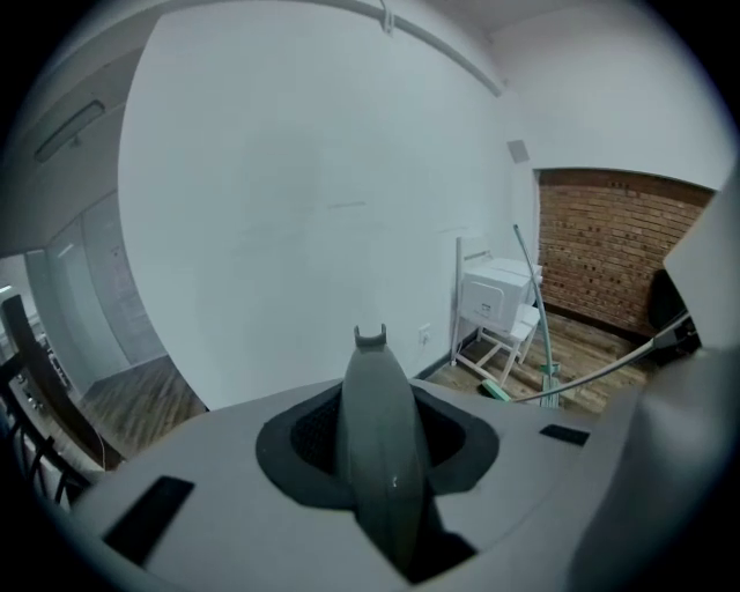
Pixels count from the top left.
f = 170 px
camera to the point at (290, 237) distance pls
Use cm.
Around 47.9 centimeters.

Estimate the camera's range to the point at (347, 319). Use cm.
Around 64.7 centimeters.

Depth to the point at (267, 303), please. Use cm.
Around 48.8 centimeters.

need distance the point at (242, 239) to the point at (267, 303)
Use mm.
Around 201 millimeters.

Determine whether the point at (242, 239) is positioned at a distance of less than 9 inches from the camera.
No.

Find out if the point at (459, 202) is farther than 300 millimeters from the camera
Yes.

